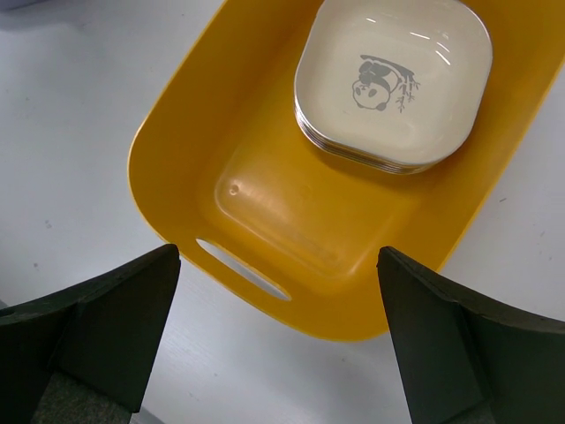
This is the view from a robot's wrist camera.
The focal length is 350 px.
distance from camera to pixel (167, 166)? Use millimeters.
260
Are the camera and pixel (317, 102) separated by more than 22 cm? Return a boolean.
true
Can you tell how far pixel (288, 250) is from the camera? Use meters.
0.319
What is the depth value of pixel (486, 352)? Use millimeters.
67
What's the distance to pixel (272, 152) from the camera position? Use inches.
13.0
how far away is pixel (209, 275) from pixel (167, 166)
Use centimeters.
9.8
